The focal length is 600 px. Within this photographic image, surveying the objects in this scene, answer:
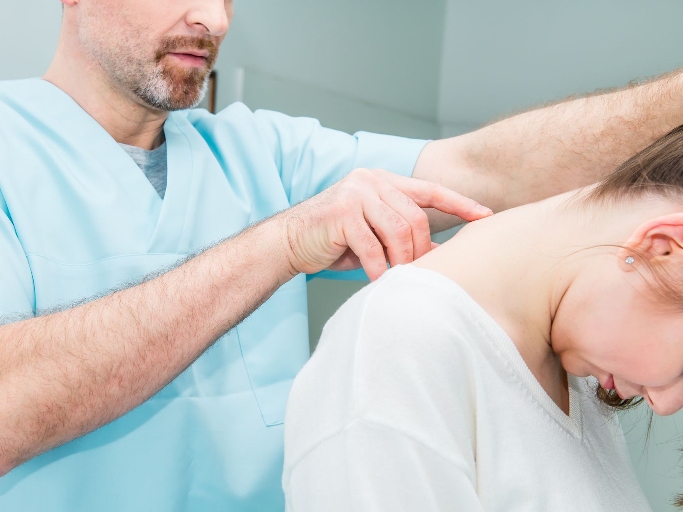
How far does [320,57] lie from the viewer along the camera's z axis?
59.7 inches

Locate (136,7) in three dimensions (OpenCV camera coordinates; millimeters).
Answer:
(-283, -343, 819)

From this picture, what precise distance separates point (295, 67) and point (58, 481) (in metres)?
1.06

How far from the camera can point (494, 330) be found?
53cm

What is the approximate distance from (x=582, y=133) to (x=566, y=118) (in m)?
0.03

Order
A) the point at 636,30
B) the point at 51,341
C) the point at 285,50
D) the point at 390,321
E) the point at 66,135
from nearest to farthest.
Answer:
1. the point at 390,321
2. the point at 51,341
3. the point at 66,135
4. the point at 285,50
5. the point at 636,30

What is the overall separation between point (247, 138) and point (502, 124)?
38 centimetres

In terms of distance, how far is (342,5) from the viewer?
5.14 ft

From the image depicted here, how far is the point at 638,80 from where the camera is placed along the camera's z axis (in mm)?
785

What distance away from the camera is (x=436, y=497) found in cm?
47

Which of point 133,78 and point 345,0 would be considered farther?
point 345,0

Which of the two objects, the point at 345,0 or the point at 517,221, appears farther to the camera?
the point at 345,0

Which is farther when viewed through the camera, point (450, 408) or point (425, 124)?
point (425, 124)

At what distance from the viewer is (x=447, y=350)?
1.63ft

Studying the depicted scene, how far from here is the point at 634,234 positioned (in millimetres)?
486

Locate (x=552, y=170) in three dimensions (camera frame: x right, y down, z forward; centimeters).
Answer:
(27, -11, 78)

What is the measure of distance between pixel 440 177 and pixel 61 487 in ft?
2.09

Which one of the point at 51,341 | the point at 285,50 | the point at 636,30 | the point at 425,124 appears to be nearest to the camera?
the point at 51,341

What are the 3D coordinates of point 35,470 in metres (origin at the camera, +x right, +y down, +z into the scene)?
(-0.34, 0.24, 0.67)

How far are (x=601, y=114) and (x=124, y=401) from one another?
66cm

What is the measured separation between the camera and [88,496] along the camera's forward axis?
2.30ft

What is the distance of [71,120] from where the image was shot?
810 mm

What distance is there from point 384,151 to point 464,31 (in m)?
1.24
